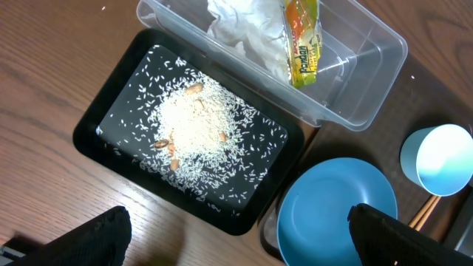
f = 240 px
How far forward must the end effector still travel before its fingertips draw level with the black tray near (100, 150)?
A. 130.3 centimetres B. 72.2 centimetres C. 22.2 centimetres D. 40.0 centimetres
C.
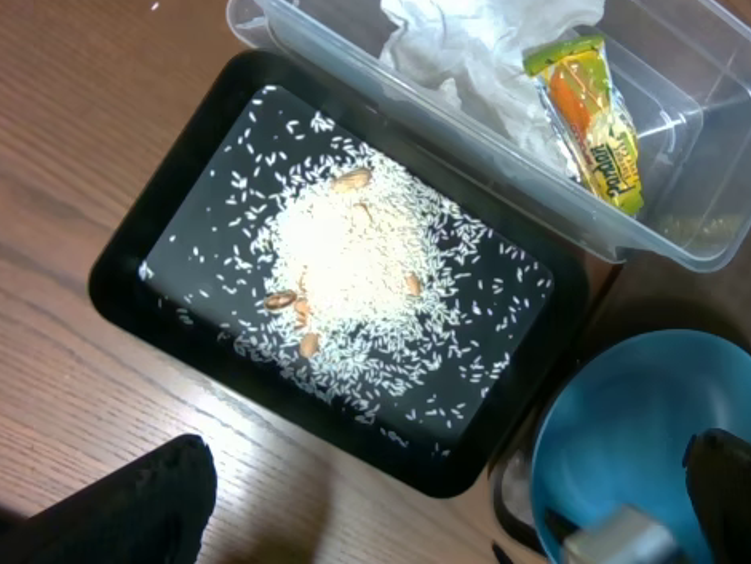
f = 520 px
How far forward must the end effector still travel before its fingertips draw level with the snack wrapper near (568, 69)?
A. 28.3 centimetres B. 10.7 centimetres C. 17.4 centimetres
A.
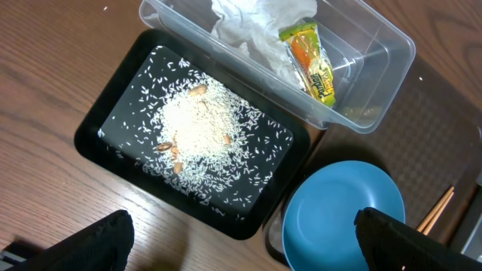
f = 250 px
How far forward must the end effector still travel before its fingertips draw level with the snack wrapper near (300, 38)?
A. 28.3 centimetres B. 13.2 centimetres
A.
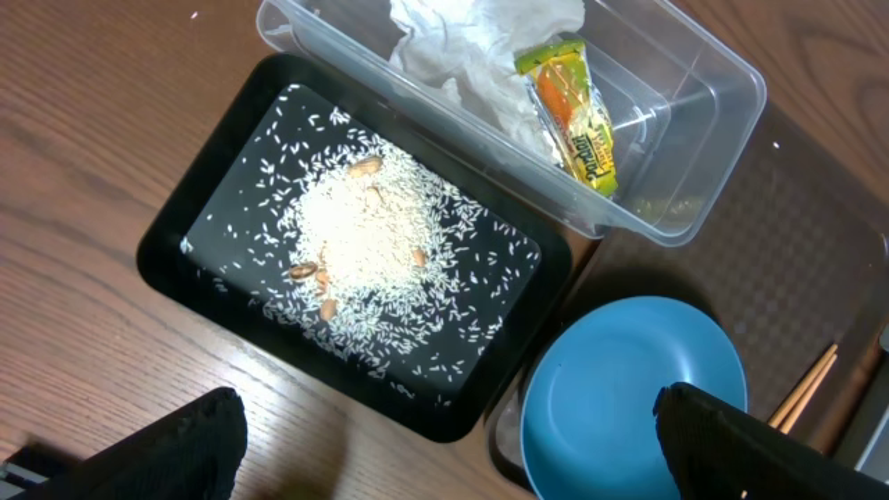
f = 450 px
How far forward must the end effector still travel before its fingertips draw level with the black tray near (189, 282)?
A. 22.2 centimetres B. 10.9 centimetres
A.
